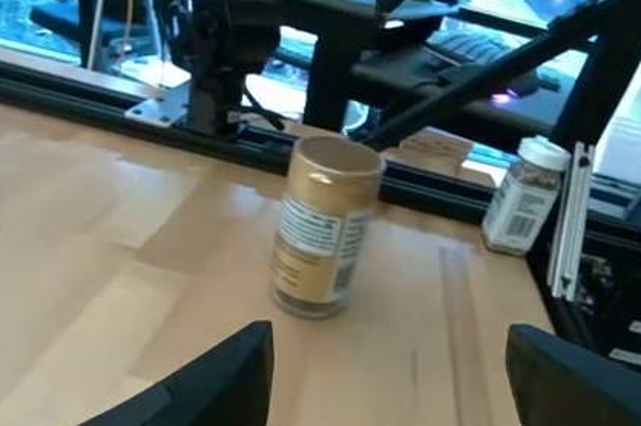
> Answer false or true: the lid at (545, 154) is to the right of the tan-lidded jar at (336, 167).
true
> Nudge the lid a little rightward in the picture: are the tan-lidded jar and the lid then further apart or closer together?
further apart
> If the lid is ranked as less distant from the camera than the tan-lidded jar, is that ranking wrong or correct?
wrong
